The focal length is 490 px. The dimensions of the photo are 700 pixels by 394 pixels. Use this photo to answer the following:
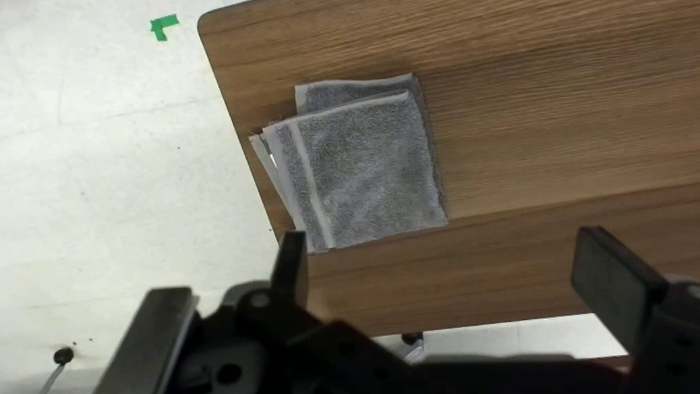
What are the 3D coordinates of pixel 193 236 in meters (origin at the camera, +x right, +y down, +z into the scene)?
(-0.469, 0.118, 1.494)

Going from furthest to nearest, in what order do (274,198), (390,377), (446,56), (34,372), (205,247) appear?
(34,372)
(205,247)
(274,198)
(446,56)
(390,377)

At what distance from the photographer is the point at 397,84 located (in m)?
0.475

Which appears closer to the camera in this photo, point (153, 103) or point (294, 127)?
point (294, 127)

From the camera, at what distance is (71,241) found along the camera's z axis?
1.570 metres

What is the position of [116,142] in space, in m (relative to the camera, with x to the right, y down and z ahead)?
(-0.637, -0.148, 1.368)

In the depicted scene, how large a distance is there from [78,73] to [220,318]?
138.7 cm

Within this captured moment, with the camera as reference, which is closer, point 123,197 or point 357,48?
point 357,48

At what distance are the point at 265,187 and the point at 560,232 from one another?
33.8cm

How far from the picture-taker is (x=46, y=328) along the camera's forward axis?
5.878 feet

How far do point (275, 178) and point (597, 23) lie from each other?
342 mm

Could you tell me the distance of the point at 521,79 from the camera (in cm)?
47.4

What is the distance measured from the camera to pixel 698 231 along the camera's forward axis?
538 mm

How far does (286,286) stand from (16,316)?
2058mm

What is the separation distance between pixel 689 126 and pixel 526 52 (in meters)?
0.183

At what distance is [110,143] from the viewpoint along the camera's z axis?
4.496 feet

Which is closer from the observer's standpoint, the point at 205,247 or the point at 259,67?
the point at 259,67

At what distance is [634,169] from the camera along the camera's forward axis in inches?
20.11

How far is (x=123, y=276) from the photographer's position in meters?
1.617

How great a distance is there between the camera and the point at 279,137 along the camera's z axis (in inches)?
19.71

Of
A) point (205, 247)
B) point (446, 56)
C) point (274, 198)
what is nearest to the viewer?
point (446, 56)

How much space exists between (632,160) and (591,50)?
131 millimetres

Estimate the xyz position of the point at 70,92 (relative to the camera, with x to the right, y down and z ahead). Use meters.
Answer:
(-0.731, -0.273, 1.313)
